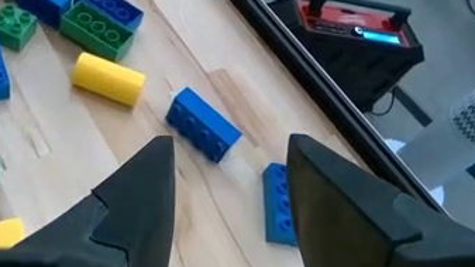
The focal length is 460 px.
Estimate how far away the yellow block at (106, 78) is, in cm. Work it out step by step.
Physical size ≈ 5.9 cm
Edges: (75, 67), (140, 90)
Size in pixels = sqrt((140 - 75)^2 + (90 - 67)^2) = 69 px
Distance from the camera = focal length * physical size / size in pixels = 460 * 5.9 / 69 = 39.3 cm
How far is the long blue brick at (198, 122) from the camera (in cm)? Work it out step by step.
Physical size ≈ 6.3 cm
Edges: (174, 100), (229, 149)
Size in pixels = sqrt((229 - 174)^2 + (149 - 100)^2) = 74 px
Distance from the camera = focal length * physical size / size in pixels = 460 * 6.3 / 74 = 39.2 cm
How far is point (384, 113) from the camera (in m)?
1.937
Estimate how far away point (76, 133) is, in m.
0.383
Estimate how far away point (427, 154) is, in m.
1.443
